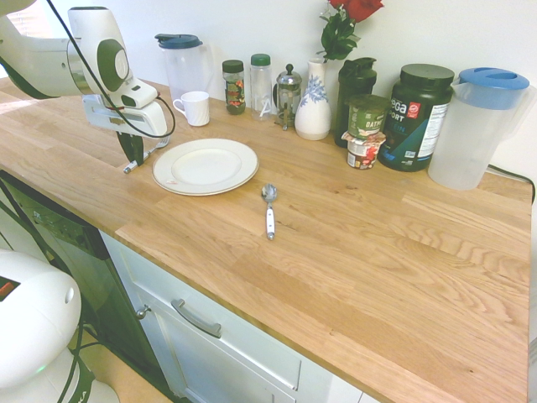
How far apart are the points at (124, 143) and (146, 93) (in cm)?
16.4
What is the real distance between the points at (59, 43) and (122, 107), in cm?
17.5
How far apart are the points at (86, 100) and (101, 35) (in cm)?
20.8
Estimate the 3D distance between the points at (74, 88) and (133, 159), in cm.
26.3
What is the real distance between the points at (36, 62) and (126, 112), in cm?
19.4
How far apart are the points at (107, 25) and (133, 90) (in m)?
0.12
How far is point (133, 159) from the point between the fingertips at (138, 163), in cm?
1.9
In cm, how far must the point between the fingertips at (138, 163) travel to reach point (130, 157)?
2.7
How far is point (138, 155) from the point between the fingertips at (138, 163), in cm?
3.5
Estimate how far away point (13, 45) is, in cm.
49.6
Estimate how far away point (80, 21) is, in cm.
57.4
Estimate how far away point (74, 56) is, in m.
0.54
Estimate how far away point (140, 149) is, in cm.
80.4
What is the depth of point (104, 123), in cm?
76.3
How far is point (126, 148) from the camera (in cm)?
80.0
